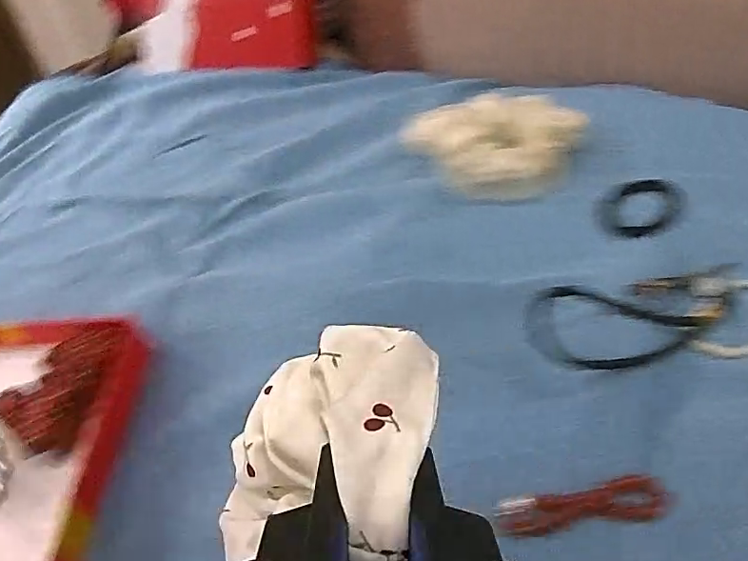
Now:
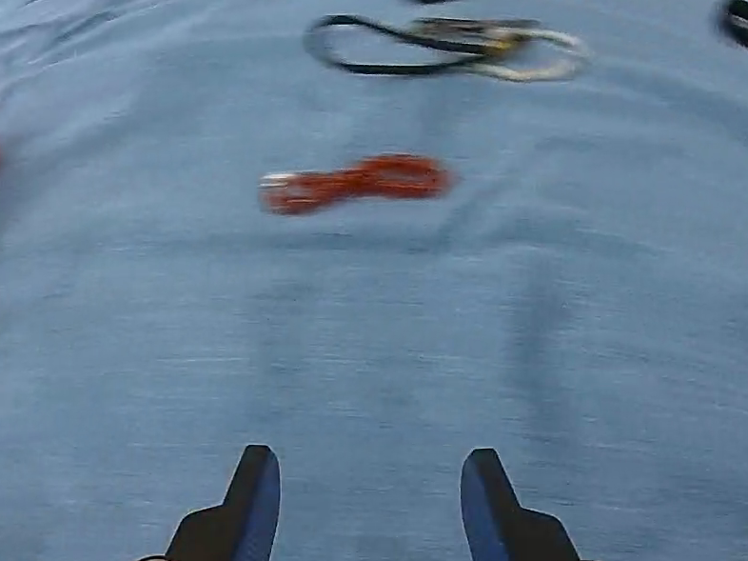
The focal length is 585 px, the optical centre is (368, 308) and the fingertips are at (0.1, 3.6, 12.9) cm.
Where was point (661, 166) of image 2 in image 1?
out of view
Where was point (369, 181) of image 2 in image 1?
[605, 505]
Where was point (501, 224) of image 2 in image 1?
[719, 553]
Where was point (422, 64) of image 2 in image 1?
[646, 351]
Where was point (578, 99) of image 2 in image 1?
out of view
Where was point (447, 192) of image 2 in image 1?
[672, 514]
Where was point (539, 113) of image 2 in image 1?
out of view
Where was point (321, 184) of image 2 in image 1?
[560, 508]
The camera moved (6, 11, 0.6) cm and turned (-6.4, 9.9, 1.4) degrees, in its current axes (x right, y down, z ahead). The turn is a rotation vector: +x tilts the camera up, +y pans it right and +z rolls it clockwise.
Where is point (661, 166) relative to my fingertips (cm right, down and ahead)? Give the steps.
Match in image 1: out of view, so can't triangulate
Estimated depth ~ 23.8 cm
Right of the camera ~ 13.4 cm
Down from the camera ~ -6.5 cm
Offset = (right, down, depth) - fingertips = (13.4, -6.5, 23.8) - (0.1, 3.6, 12.9) = (13.3, -10.1, 10.9) cm
Between the fingers? no
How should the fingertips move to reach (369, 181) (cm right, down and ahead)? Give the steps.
Match in image 1: (605, 505)
Lens distortion: too large to triangulate
Estimated depth ~ 24.4 cm
Right of the camera = (x - centre x) * depth / focal length = (369 - 368) * 24.4 / 585 = 0.0 cm
Down from the camera = (y - centre y) * depth / focal length = (181 - 308) * 24.4 / 585 = -5.3 cm
Offset = (right, down, depth) - fingertips = (0.0, -5.3, 24.4) - (0.1, 3.6, 12.9) = (-0.1, -8.9, 11.5) cm
Between the fingers? no
